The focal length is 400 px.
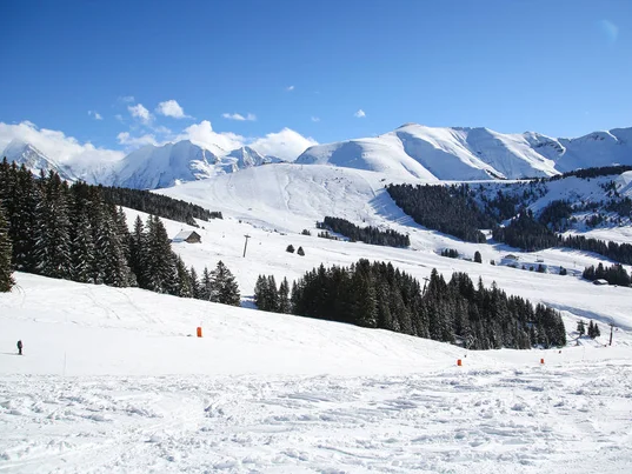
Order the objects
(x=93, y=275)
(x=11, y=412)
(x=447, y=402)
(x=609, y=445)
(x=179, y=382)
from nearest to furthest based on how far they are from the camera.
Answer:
(x=609, y=445) < (x=11, y=412) < (x=447, y=402) < (x=179, y=382) < (x=93, y=275)

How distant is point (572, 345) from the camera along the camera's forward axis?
8004 centimetres

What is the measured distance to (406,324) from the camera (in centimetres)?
5727

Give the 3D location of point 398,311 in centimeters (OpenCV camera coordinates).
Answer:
(1195, 1080, 5845)

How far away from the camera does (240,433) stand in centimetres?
1134

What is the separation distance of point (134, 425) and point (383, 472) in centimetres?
754

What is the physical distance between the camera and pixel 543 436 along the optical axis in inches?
426

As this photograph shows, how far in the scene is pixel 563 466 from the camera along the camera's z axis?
8926 millimetres

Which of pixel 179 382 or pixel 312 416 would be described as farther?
pixel 179 382

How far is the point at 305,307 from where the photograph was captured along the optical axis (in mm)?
63199

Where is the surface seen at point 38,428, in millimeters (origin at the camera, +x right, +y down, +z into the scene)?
(-7696, 5326, 11097)

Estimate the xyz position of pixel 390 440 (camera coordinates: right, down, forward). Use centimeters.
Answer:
(198, 545, 1076)

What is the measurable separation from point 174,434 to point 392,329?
46420 mm

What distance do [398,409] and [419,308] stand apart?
53.7 m

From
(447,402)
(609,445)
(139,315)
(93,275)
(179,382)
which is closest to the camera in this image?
(609,445)

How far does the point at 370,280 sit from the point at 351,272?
7706mm

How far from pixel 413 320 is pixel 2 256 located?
50.6 m

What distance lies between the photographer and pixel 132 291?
40.7m

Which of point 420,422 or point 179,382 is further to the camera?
point 179,382

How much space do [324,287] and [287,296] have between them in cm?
1483

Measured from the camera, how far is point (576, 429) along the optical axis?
1150cm

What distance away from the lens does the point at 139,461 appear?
9.48 m

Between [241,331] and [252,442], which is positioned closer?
[252,442]
